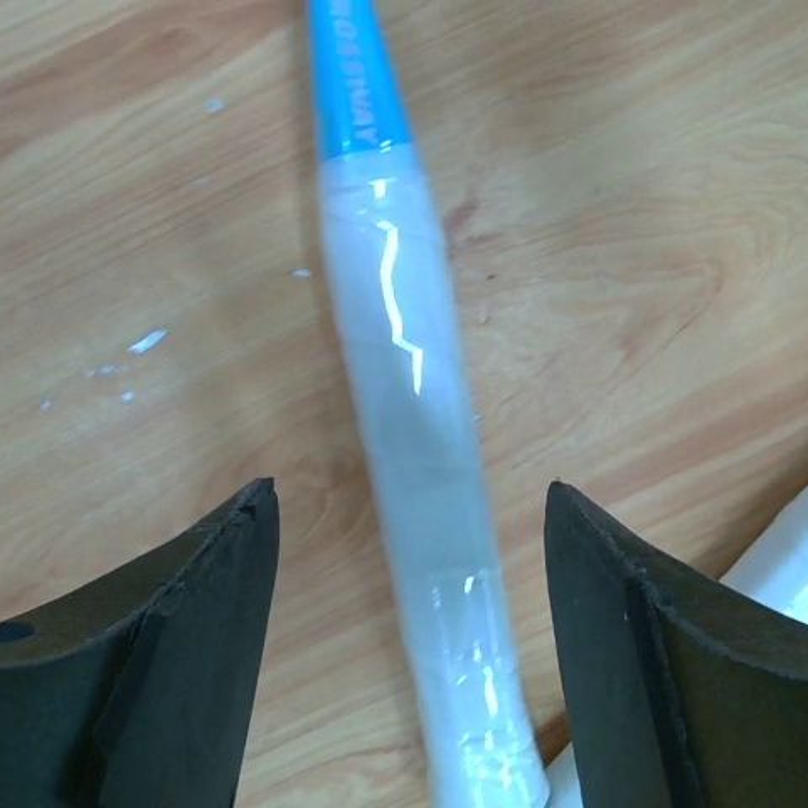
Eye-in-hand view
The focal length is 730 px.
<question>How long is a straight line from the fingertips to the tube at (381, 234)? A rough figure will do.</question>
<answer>I estimate 5 centimeters.</answer>
